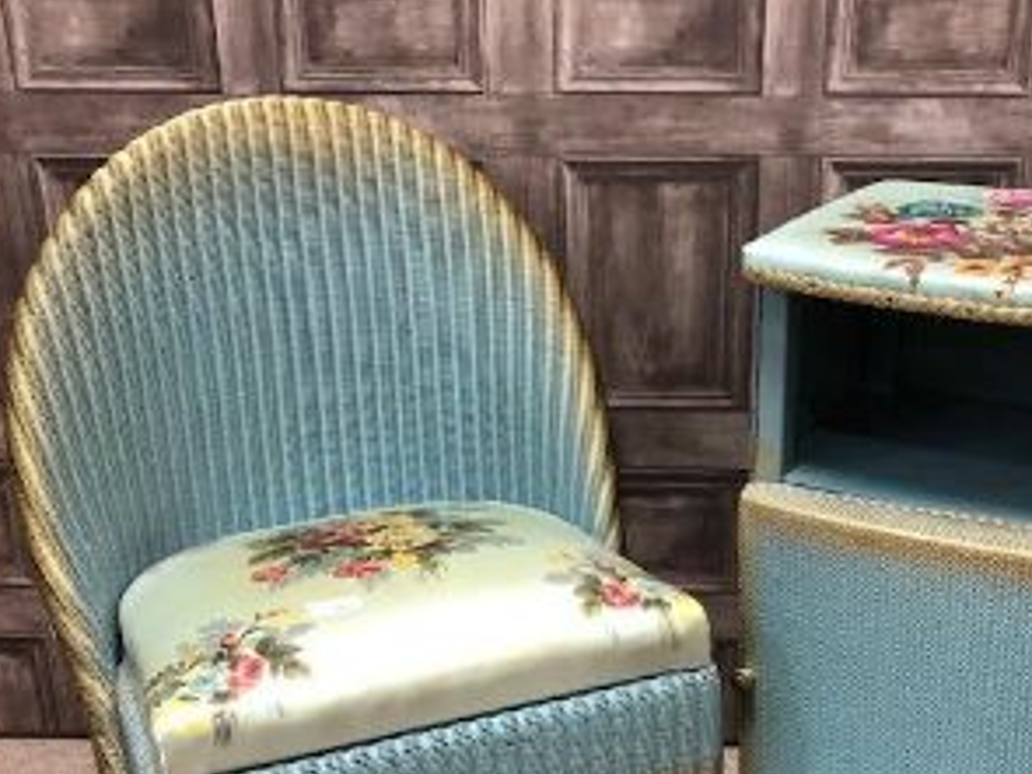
Find the distance between the chair's rounded back @ <281, 351> and the camera. I need it in metres.
Answer: Looks like 1.88 m.
Tell me the actual length of the floral upholstered seat cushion @ <386, 632>. I need it in metres.
Answer: I'd put the floral upholstered seat cushion @ <386, 632> at 0.42 m.
Please give distance of the floral upholstered seat cushion @ <386, 632> from the chair's rounded back @ <281, 351>. I need it in metres.
Answer: I get 0.32 m.
